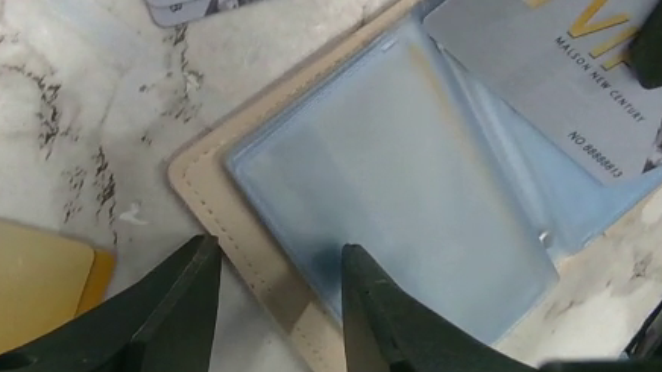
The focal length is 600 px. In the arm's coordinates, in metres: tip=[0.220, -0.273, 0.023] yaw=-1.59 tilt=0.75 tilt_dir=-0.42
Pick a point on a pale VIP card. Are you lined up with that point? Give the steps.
Pale VIP card: pixel (544, 25)
Spot straight below the gripper: (265, 249)
Error right in the picture ≈ 0.066 m
Error up in the picture ≈ 0.057 m
Picture right, in the arm's axes = (cos(yaw), sin(yaw)) = (cos(-1.59), sin(-1.59)) = (-0.019, -1.000)
Picture up, in the arm's axes = (-sin(yaw), cos(yaw)) = (1.000, -0.019)
Move = error right * picture right + error up * picture up = 0.066 * (-0.019, -1.000) + 0.057 * (1.000, -0.019) = (0.056, -0.067) m
Target = tip + move = (0.220, -0.273) + (0.056, -0.067) = (0.276, -0.340) m
Distance to move = sqrt(0.056^2 + (-0.067)^2) = 0.087 m
Lined up (within 0.02 m)? 0.087 >= 0.02, so no
